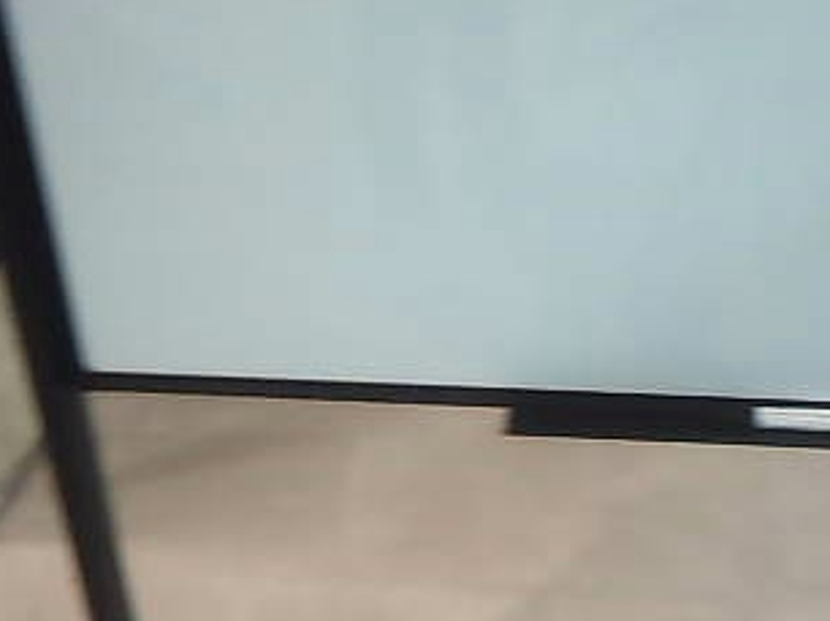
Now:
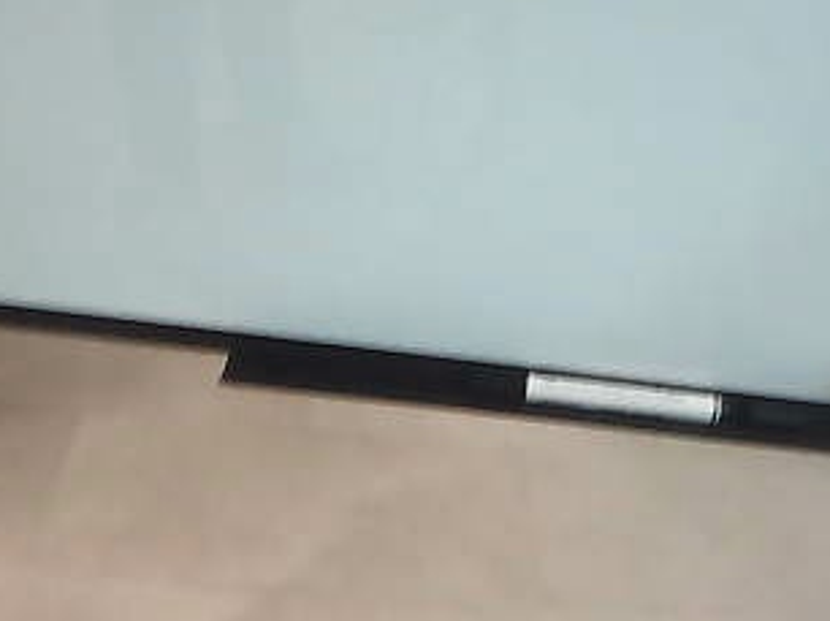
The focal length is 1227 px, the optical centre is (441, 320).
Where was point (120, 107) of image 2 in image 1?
[412, 225]
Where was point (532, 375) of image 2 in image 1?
[763, 405]
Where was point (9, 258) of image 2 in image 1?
[333, 347]
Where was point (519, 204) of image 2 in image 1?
[738, 269]
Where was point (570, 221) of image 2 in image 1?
[783, 278]
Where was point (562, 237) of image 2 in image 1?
[777, 291]
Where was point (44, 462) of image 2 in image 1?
[326, 486]
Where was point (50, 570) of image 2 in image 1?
[343, 581]
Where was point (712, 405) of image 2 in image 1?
out of view
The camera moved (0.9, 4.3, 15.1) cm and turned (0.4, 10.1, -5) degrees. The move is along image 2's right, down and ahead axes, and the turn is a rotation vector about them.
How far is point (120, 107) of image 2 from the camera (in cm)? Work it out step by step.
Same point in image 1: (412, 225)
Lens distortion: small
Corrected for the turn = (412, 225) rotated by (-0.4, -10.1, 5) degrees = (201, 220)
Disparity in y = 220 − 107 = 113 px
Pixels from centre = 220 − 320 = -100 px
Depth = (focal length × move down − pixels from centre × move ahead) / disparity = (1227 × 4.3 − (-100) × 15.1) / 113 = (5276.1 − (-1510)) / 113 = 6786.1 / 113 = 60.1 cm
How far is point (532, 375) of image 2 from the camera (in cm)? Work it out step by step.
Same point in image 1: (763, 405)
Lens distortion: small
Corrected for the turn = (763, 405) rotated by (-0.4, -10.1, 5) degrees = (532, 429)
Disparity in y = 429 − 375 = 54 px
Pixels from centre = 429 − 320 = 109 px
Depth = (focal length × move down − pixels from centre × move ahead) / disparity = (1227 × 4.3 − 109 × 15.1) / 54 = (5276.1 − 1645.9) / 54 = 3630.2 / 54 = 67.2 cm
